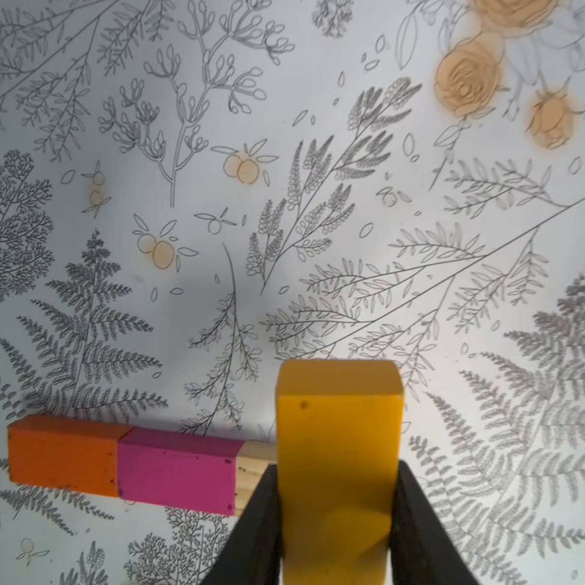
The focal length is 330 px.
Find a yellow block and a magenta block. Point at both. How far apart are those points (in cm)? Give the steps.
Yellow block: pixel (341, 399), depth ≈ 7.5 cm
Magenta block: pixel (175, 468), depth ≈ 15.6 cm
Gap in the image plane ≈ 9.5 cm
Depth gap = 15.6 - 7.5 = 8.1 cm
Straight-line distance = √(gap in the image plane² + depth gap²) = √(9.5² + 8.1²) = 12.5 cm
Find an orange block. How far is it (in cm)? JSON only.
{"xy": [61, 452], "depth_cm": 16.3}
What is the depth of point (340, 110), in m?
0.15
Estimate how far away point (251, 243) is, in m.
0.16
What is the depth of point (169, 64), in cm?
15.6
